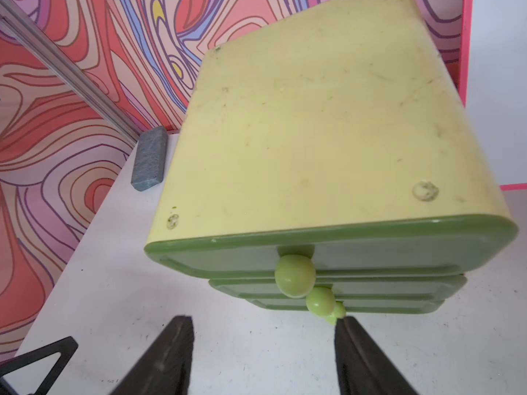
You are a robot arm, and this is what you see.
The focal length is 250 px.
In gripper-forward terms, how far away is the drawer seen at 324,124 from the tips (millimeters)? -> 88
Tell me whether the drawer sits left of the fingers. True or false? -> False.
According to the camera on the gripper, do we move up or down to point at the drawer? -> up
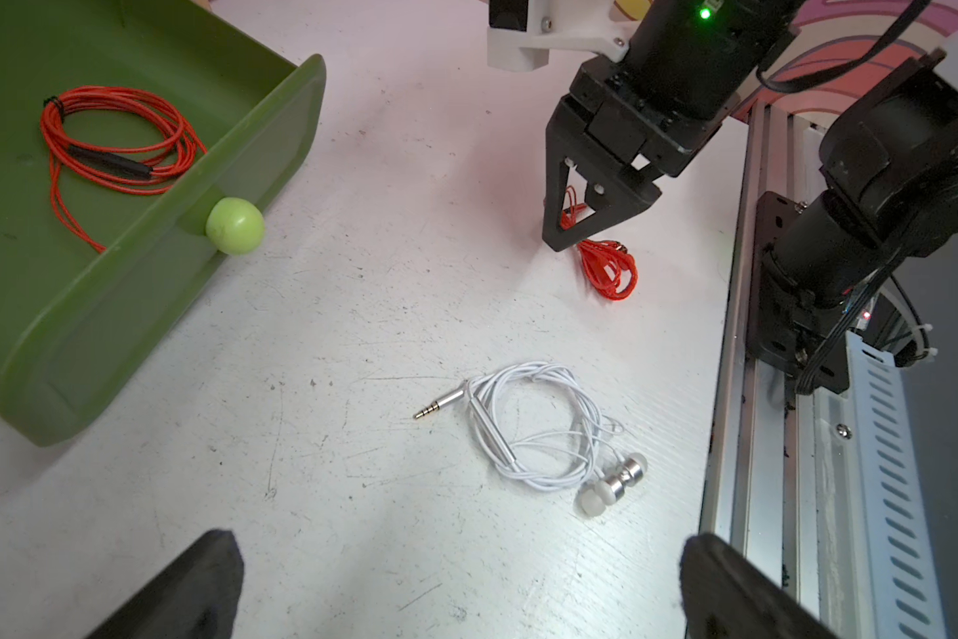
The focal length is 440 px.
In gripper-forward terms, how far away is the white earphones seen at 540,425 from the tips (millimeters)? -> 136
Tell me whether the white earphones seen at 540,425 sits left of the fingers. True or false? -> False.
